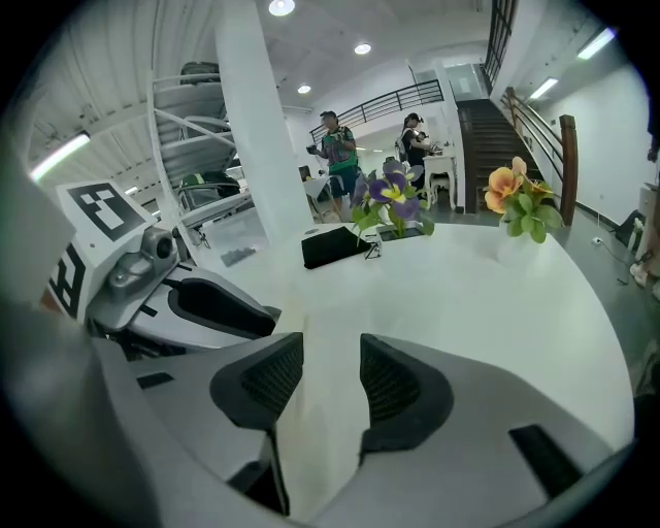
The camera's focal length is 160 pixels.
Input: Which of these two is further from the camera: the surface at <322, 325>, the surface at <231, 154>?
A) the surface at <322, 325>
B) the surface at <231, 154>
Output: B
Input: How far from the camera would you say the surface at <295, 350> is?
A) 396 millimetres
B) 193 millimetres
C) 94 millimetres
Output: C
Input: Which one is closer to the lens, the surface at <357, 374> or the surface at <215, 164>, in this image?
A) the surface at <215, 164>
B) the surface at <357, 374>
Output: B
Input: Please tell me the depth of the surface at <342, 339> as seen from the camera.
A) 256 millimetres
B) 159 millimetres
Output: B
